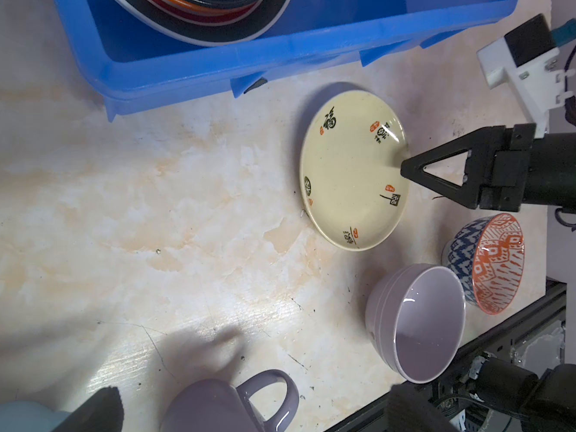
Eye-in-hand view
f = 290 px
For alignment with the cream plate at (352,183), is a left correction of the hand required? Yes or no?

no

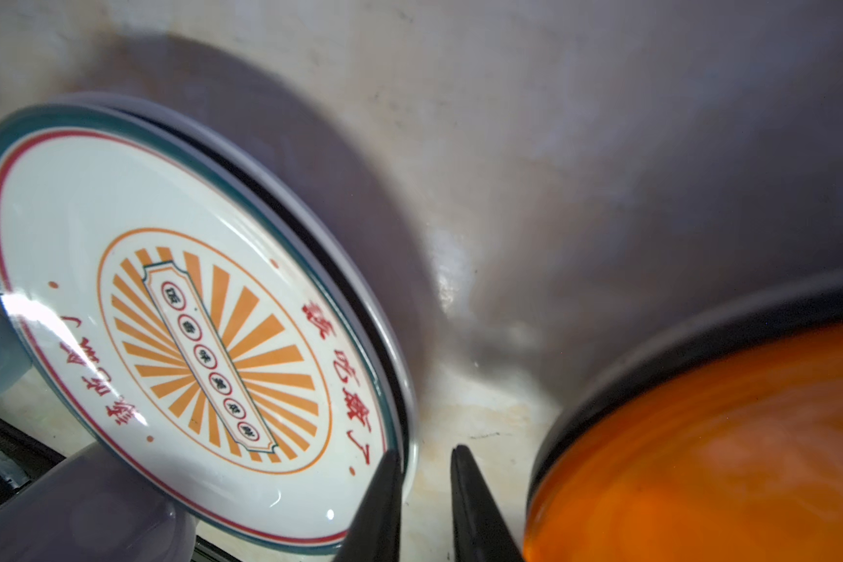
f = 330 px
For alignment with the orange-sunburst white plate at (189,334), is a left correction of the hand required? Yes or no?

yes

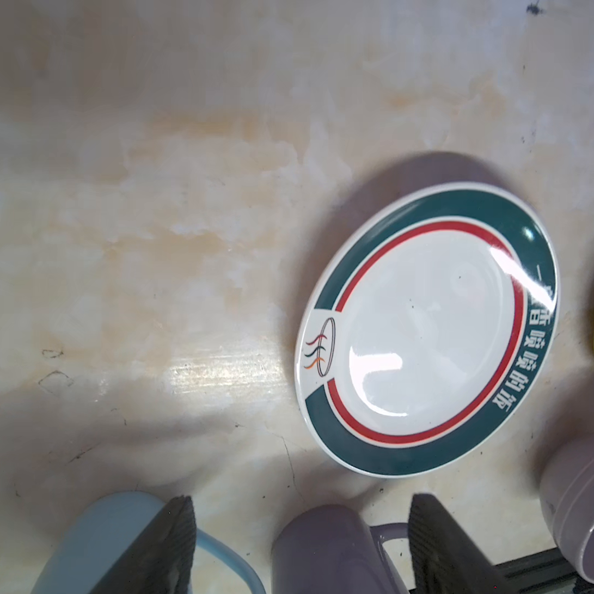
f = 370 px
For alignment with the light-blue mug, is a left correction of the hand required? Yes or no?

yes

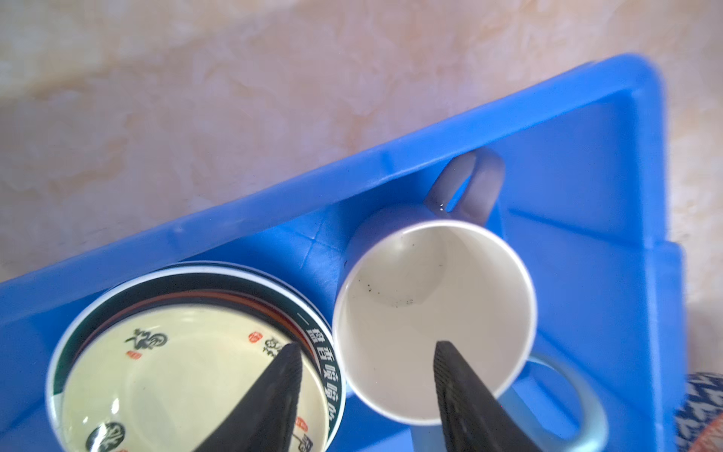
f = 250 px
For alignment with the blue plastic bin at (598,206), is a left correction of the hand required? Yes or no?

no

